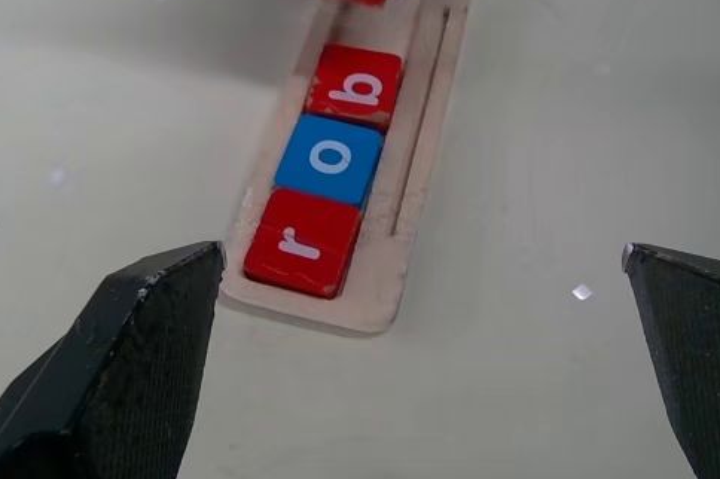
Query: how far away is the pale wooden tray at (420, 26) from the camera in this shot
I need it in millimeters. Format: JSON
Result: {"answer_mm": 234}
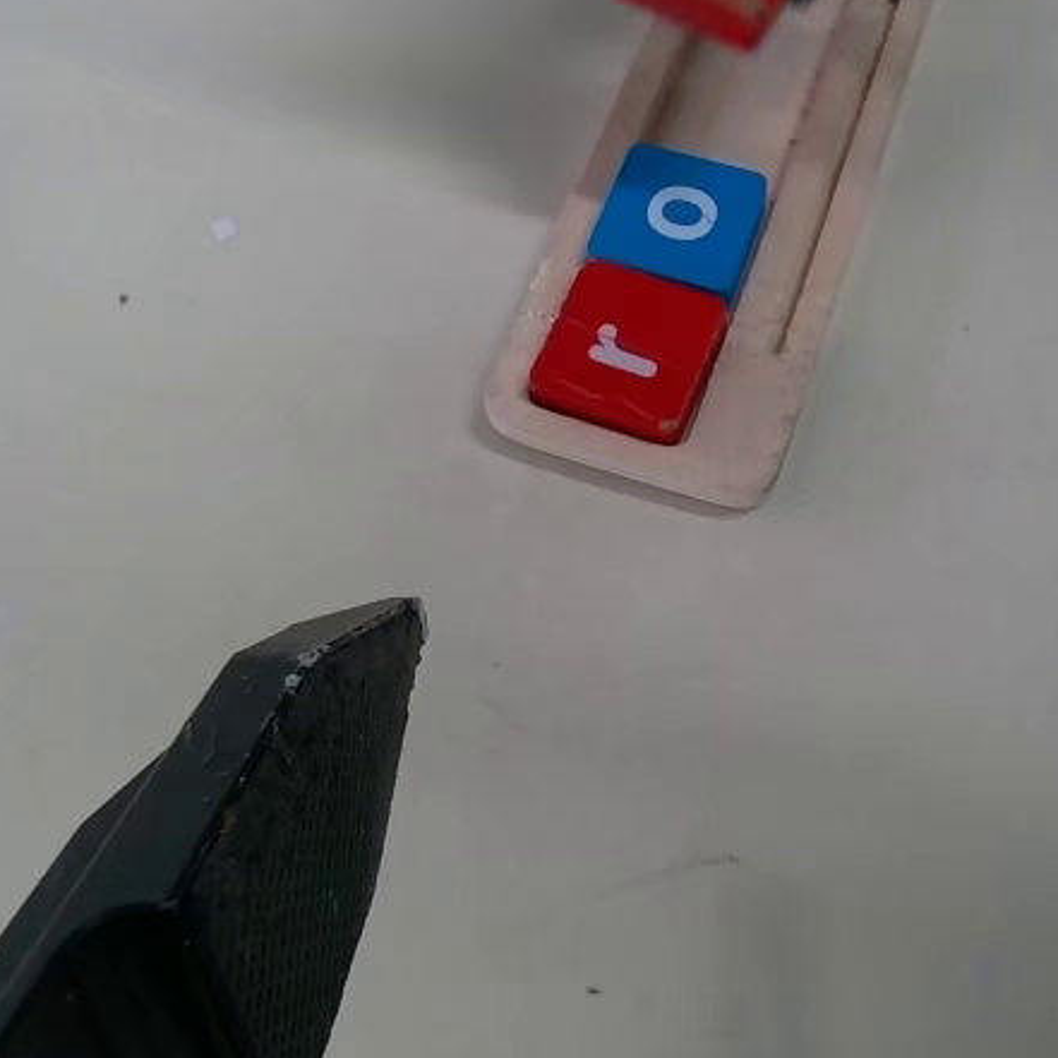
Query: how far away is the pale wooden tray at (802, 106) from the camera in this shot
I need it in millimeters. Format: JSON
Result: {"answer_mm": 207}
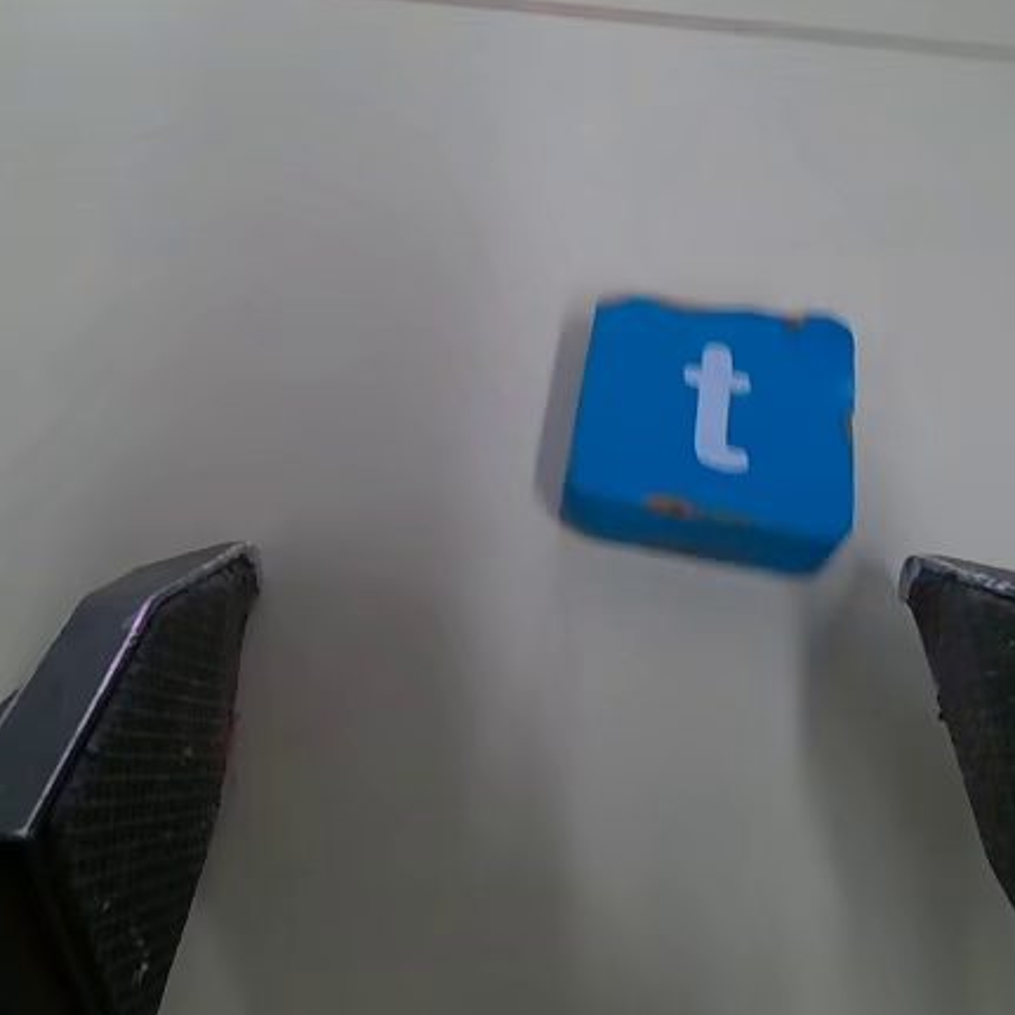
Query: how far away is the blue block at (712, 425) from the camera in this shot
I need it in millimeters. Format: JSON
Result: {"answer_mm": 103}
